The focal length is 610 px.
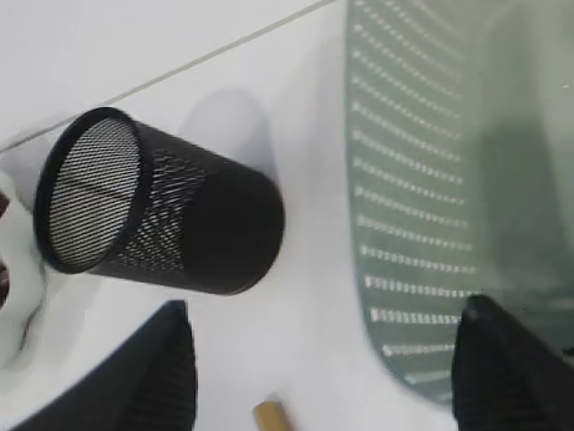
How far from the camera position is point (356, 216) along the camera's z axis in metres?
0.21

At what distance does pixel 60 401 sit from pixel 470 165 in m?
0.23

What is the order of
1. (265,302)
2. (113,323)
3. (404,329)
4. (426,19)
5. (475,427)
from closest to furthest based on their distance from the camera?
(475,427)
(404,329)
(426,19)
(265,302)
(113,323)

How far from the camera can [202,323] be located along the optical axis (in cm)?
37.4

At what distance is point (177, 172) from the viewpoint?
292mm

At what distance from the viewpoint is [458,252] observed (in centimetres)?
26.2

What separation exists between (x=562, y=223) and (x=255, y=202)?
0.16 meters

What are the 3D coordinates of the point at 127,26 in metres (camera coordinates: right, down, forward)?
(-0.131, -0.156, 0.508)

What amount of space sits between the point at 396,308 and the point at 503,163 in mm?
101

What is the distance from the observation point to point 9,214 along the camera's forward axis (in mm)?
444

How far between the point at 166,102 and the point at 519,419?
15.75 inches

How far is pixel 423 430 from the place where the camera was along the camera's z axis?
27.3 centimetres

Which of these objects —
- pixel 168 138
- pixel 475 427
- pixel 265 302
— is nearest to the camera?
pixel 475 427

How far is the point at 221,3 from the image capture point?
438 mm

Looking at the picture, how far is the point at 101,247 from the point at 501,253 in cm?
20.6

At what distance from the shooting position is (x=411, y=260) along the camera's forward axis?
23.1cm

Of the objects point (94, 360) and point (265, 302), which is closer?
point (265, 302)

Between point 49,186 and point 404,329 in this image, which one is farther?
point 49,186

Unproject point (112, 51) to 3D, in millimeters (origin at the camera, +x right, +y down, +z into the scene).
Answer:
(-144, -136, 514)

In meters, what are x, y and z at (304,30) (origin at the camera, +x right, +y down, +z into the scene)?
(0.011, -0.115, 0.375)

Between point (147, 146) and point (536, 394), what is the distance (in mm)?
231

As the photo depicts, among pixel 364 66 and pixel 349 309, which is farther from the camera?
pixel 349 309

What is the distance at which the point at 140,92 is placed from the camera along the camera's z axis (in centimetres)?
47.6
